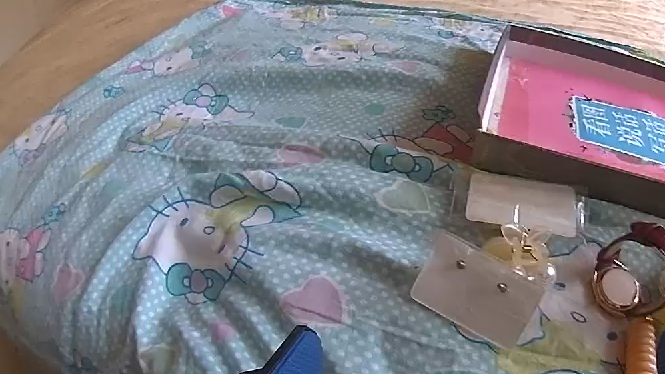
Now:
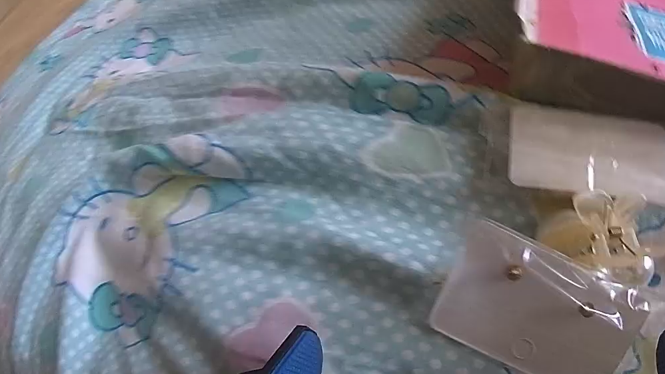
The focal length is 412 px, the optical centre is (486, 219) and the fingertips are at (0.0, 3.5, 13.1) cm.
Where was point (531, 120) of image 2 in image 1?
[482, 181]
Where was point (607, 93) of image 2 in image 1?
[535, 166]
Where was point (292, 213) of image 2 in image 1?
[330, 227]
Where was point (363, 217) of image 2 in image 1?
[374, 233]
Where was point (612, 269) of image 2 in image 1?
[522, 267]
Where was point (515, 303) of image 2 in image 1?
[462, 283]
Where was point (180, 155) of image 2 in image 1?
[254, 183]
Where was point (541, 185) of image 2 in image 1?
[484, 220]
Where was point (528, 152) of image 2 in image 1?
[478, 200]
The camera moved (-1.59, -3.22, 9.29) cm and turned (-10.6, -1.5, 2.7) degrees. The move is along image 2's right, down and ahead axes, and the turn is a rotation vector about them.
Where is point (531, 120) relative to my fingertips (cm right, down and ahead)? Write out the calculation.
In image 1: (482, 181)
Lens distortion: small
With the camera's turn undone = (482, 181) rotated by (10.6, 1.5, -2.7) degrees = (489, 102)
Parallax in x = 489 - 531 = -42 px
Pixels from centre = 489 - 486 = 3 px
Depth = (focal length · move right - pixels from centre · move ahead) / parallax = (412 · (-1.59) - 3 · 9.29) / (-42) = (-655.08 - 27.87) / (-42) = -682.95 / (-42) = 16.3 cm
Right of the camera = (x - centre x) · depth / focal length = (531 - 486) · 16.3 / 412 = 1.8 cm
Down from the camera = (y - centre y) · depth / focal length = (120 - 219) · 16.3 / 412 = -3.9 cm
From the fingertips = (right, down, depth) - fingertips = (1.8, -3.9, 16.3) - (0.0, 3.5, 13.1) = (1.8, -7.4, 3.2) cm
Would the fingertips close on that exact spot? no
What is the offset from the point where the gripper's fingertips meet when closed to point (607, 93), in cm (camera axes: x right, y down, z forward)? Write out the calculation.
In image 1: (535, 166)
Lens distortion: too large to triangulate
Depth by eye ≈ 16.2 cm
Right of the camera ≈ 5.1 cm
Down from the camera ≈ -5.3 cm
From the fingertips = (right, down, depth) - fingertips = (5.1, -5.3, 16.2) - (0.0, 3.5, 13.1) = (5.1, -8.8, 3.1) cm
Would the fingertips close on that exact spot? no
